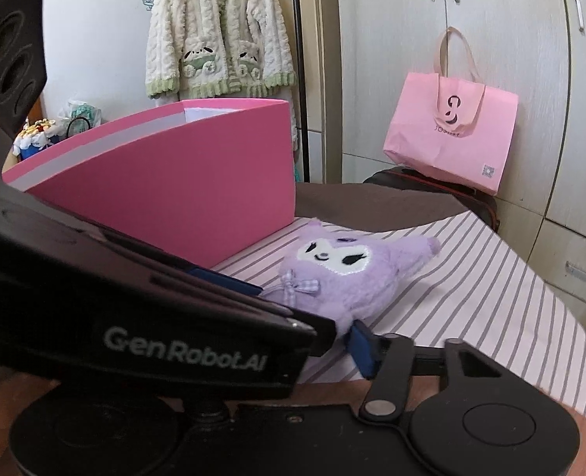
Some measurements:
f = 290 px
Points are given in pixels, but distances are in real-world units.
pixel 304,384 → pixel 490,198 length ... 0.719 m
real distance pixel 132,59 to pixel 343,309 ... 1.663 m
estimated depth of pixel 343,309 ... 0.139 m
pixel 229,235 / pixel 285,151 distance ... 0.080 m
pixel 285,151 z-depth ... 0.229 m
